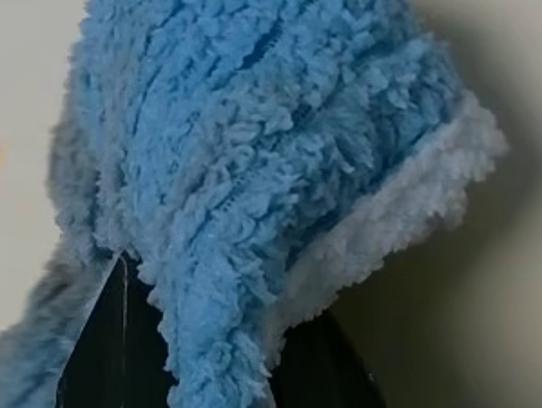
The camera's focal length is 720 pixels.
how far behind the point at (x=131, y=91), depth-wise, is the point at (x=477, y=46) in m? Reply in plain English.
Roughly 0.027 metres.
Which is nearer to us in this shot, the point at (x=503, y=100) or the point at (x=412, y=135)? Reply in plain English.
The point at (x=412, y=135).
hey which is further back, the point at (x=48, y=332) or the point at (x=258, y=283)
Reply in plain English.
The point at (x=48, y=332) is deeper.
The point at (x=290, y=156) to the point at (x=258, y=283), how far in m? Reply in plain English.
Somewhere around 0.016 metres.
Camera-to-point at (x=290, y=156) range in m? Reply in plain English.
Its depth is about 0.086 metres.
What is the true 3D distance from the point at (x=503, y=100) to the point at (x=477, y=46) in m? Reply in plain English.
I'd say 0.011 metres.
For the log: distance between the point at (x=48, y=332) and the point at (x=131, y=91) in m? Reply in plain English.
~0.047 metres
